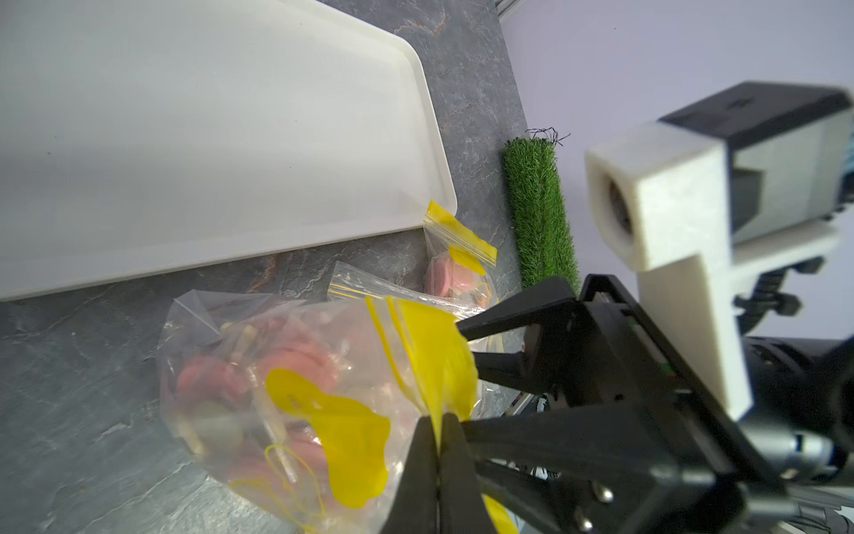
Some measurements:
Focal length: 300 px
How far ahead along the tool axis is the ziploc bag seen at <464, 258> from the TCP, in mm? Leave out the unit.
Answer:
256
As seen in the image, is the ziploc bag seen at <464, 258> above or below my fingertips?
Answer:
above
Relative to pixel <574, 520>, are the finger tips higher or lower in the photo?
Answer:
higher
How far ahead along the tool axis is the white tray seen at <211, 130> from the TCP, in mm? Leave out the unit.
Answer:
187
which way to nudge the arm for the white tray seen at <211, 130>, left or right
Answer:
left
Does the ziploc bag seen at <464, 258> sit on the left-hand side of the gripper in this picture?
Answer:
no
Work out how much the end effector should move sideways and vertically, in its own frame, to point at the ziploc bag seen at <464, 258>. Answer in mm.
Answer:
40 to the right / 67 down
